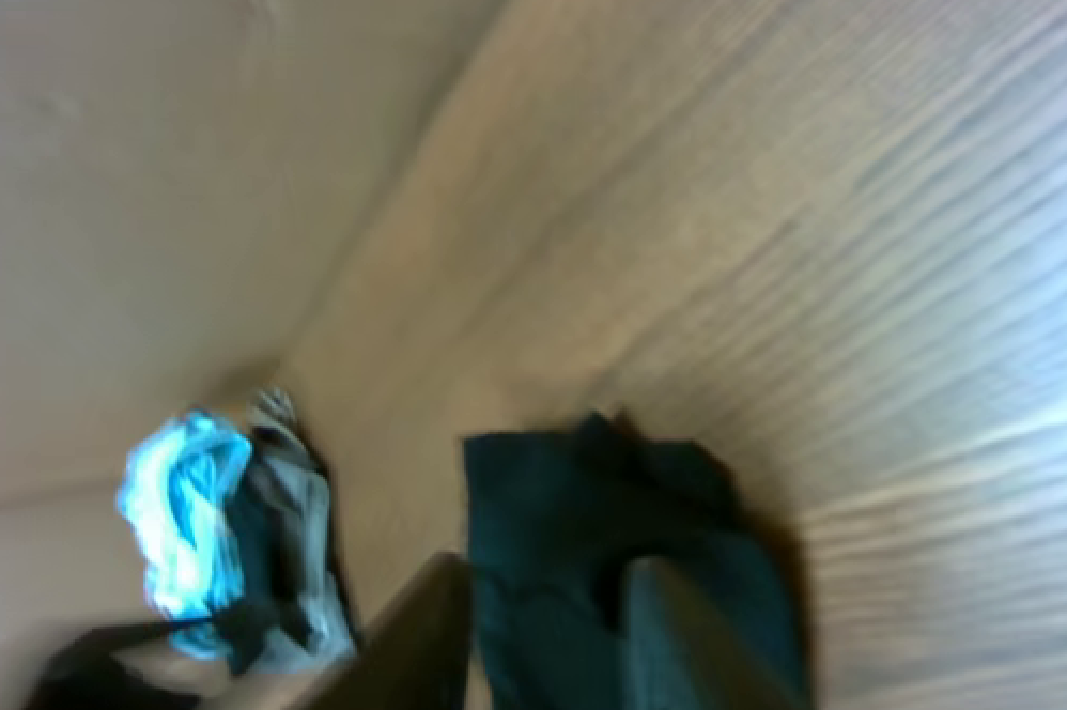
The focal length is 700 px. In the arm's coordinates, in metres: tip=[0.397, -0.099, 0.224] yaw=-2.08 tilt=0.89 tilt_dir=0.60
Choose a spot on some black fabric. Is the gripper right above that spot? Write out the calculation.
Black fabric: pixel (593, 499)
Going straight down, the gripper lands at: (1025, 402)
Offset right in the image ≈ -0.209 m
Offset up in the image ≈ -0.083 m
Image right, in the arm's axes = (cos(yaw), sin(yaw)) = (cos(-2.08), sin(-2.08)) = (-0.487, -0.873)
Image up, in the arm's axes = (-sin(yaw), cos(yaw)) = (0.873, -0.487)
Move = offset right × image right + offset up × image up = -0.209 × (-0.487, -0.873) + (-0.083) × (0.873, -0.487) = (0.029, 0.223) m
Goal = tip + move = (0.397, -0.099) + (0.029, 0.223) = (0.426, 0.124) m
Distance to move = √(0.029² + 0.223²) = 0.225 m
Lined up (within 0.02 m)? 0.225 ≥ 0.02, so no
